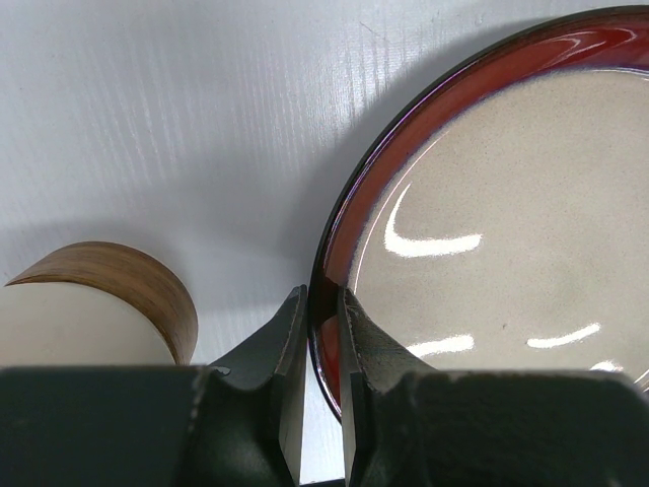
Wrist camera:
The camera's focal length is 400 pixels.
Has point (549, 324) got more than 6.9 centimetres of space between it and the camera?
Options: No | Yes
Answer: Yes
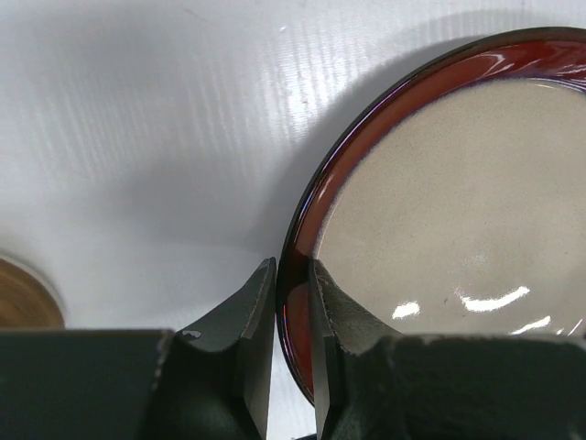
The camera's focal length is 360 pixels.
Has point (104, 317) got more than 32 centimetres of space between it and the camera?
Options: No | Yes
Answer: No
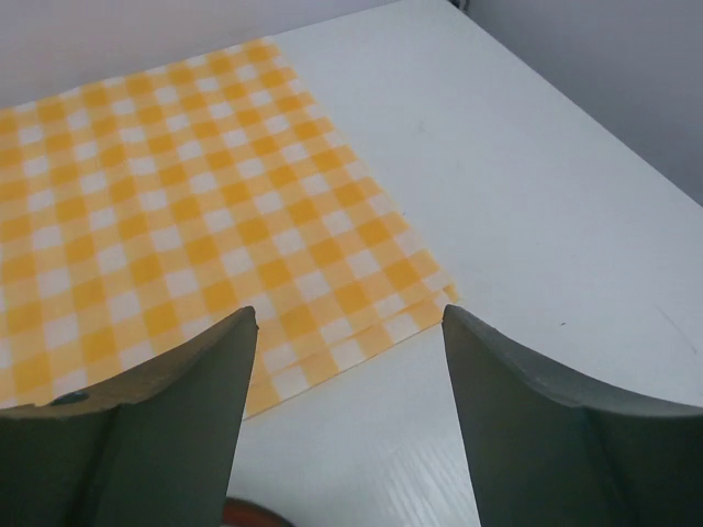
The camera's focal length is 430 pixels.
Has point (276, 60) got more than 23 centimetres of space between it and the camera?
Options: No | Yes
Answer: Yes
